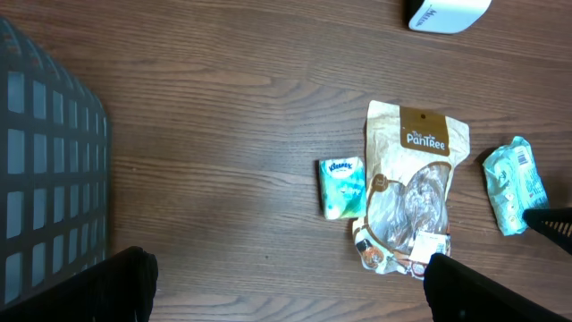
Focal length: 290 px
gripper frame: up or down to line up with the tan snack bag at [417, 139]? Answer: You'd move down.
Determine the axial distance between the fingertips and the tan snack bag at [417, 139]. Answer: 0.286 metres in the pointing direction.
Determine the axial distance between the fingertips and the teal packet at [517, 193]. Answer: 0.268 metres in the pointing direction.
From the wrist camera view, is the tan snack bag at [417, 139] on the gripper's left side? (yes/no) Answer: no
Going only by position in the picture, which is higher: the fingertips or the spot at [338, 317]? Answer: The fingertips are higher in the picture.
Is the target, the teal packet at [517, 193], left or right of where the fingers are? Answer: Right for the teal packet at [517, 193].
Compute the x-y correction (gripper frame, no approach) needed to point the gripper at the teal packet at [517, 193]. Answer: The gripper should go 0.317 metres to the right and 0.143 metres down.
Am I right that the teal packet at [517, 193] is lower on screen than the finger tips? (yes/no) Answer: No.
